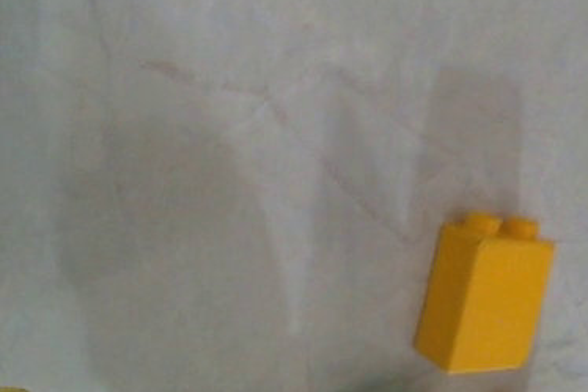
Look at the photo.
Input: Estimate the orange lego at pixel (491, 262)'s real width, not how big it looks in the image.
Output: 3.4 cm
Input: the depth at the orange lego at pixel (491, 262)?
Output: 16.4 cm
